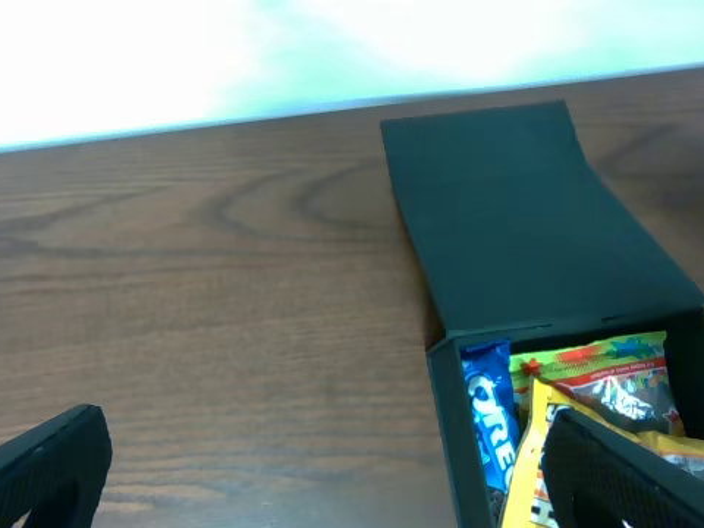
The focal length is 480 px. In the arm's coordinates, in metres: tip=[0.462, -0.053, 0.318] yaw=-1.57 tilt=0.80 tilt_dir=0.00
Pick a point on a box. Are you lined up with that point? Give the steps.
Box: pixel (552, 276)
Where the gripper would land if lowered vertically: (316, 436)
Gap right in the image ≈ 0.185 m
Gap up in the image ≈ 0.122 m
Image right, in the arm's axes = (cos(yaw), sin(yaw)) = (cos(-1.57), sin(-1.57)) = (0.001, -1.000)
Image up, in the arm's axes = (-sin(yaw), cos(yaw)) = (1.000, 0.001)
Move = gap right × image right + gap up × image up = 0.185 × (0.001, -1.000) + 0.122 × (1.000, 0.001) = (0.122, -0.185) m
Target = tip + move = (0.462, -0.053) + (0.122, -0.185) = (0.584, -0.238) m
Distance to move = √(0.122² + (-0.185)²) = 0.222 m
Lined up (within 0.02 m)? 0.222 ≥ 0.02, so no
